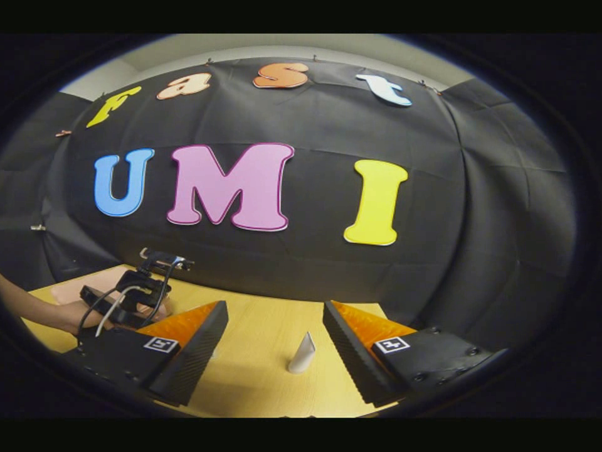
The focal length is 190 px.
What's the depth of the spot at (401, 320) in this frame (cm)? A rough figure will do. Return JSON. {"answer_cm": 61}
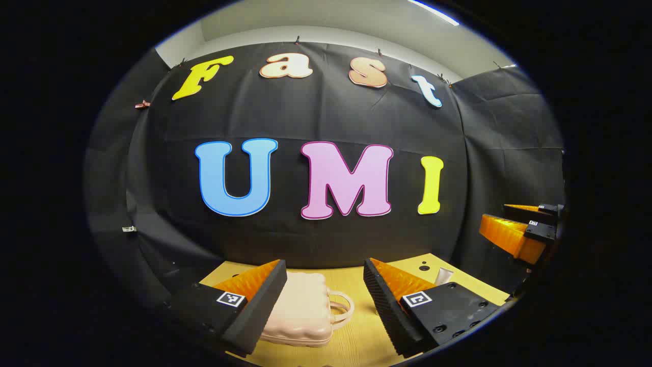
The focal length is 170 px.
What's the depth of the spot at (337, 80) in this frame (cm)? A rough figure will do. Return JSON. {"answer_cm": 59}
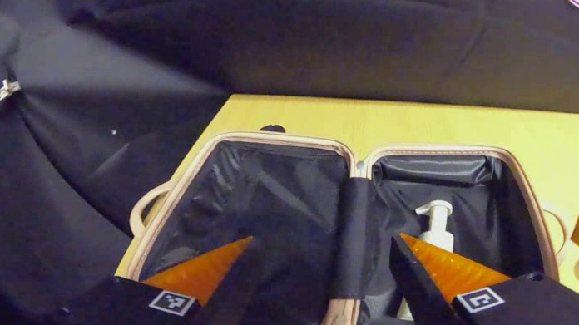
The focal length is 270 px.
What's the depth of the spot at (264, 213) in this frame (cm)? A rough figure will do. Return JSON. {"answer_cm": 34}
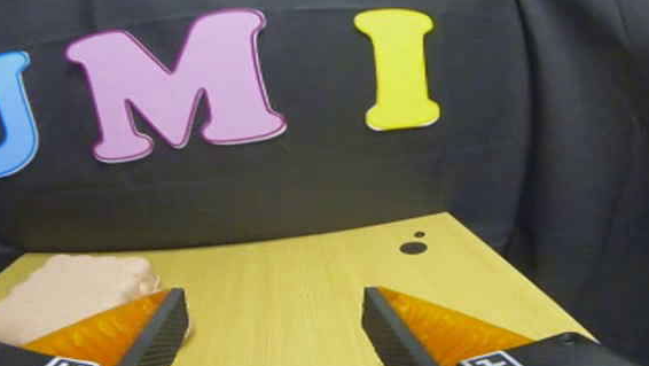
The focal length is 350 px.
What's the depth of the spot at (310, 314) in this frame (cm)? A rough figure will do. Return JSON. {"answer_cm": 52}
